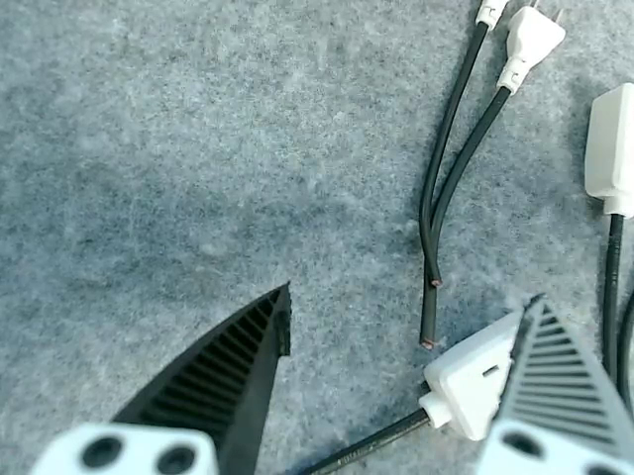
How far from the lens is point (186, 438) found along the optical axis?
0.257 ft

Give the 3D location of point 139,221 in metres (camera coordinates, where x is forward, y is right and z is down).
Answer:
(0.245, -0.097, -0.011)

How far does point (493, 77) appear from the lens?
0.905ft

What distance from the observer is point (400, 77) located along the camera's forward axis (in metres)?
0.266

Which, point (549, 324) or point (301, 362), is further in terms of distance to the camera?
point (301, 362)

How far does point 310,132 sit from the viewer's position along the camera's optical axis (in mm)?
256

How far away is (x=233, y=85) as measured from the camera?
26.1 centimetres

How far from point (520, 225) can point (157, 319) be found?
213 mm

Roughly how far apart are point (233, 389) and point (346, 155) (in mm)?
180

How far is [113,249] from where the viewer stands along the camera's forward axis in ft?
0.794

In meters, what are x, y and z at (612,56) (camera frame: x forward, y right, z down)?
(0.286, 0.189, -0.118)

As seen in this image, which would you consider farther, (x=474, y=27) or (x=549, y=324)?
(x=474, y=27)

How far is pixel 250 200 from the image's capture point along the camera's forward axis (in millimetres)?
249

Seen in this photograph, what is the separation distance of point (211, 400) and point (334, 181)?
0.575 ft

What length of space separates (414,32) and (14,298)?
0.271 metres

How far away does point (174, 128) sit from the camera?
25.7 cm

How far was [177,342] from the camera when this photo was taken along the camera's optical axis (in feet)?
0.774

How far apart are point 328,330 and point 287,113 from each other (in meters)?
0.124

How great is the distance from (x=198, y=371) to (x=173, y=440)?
0.024m

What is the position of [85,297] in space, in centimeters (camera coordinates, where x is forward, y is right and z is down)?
(23.8, -12.3, 3.0)
